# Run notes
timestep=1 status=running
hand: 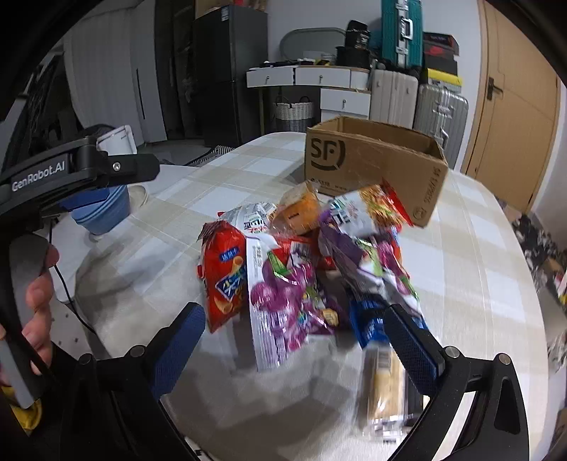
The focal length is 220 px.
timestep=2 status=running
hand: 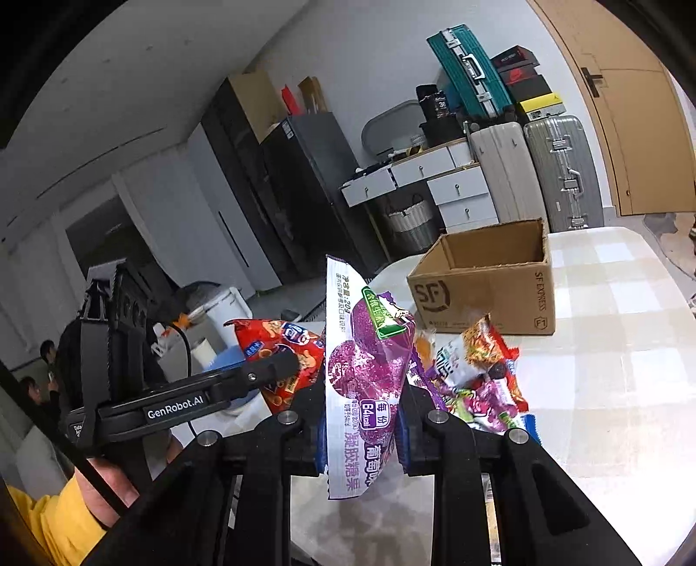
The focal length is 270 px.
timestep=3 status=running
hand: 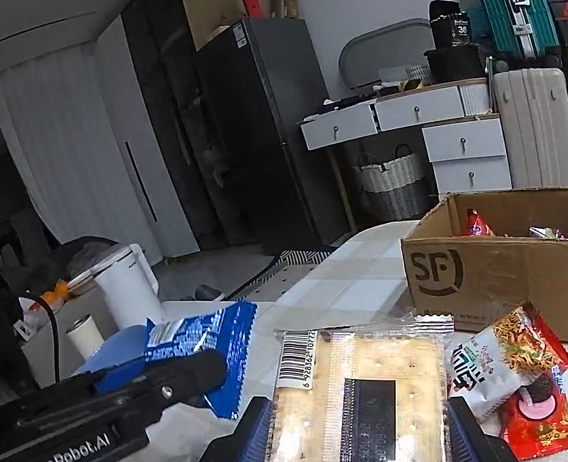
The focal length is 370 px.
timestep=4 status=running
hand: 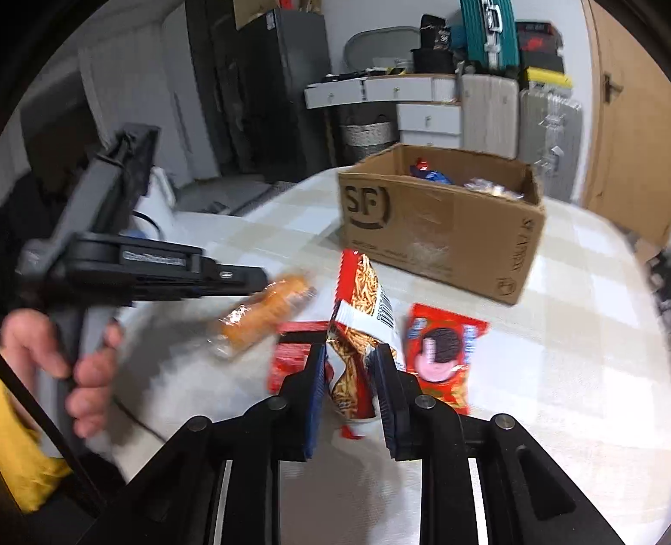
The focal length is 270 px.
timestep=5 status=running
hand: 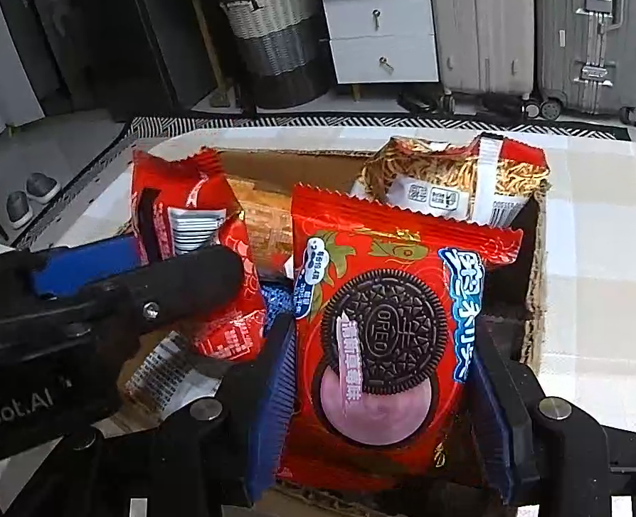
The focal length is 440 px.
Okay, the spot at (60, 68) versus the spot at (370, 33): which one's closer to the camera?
The spot at (370, 33)
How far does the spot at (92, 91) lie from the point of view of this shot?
~229.3cm
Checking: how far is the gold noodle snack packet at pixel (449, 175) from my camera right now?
~17.5cm
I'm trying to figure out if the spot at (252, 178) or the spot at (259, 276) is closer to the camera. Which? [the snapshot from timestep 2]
The spot at (252, 178)
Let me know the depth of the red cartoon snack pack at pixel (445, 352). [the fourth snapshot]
~19.5cm
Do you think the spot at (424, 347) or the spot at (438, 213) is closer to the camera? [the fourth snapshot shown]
The spot at (424, 347)
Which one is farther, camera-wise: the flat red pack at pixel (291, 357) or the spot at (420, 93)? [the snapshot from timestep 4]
The spot at (420, 93)
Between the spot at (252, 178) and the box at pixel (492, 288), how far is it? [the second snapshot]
~313.1cm
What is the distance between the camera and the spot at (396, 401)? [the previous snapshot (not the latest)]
~8.0cm
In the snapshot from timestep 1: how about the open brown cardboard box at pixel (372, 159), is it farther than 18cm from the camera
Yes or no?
Yes
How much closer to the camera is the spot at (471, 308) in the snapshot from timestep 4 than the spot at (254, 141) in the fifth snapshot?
33.2cm
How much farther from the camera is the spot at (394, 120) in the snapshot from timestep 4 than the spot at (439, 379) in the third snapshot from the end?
155.4cm
